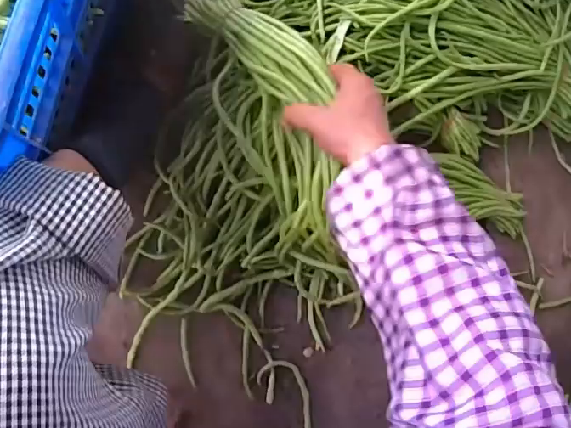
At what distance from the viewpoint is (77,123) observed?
0.478 m

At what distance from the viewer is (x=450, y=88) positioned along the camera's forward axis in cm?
61.0

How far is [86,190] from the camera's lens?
0.310 m

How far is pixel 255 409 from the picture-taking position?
2.054 feet

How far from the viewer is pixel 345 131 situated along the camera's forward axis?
414 mm

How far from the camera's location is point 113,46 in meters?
0.508

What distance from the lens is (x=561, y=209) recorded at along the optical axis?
30.22 inches

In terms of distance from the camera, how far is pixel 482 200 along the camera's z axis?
65.3cm
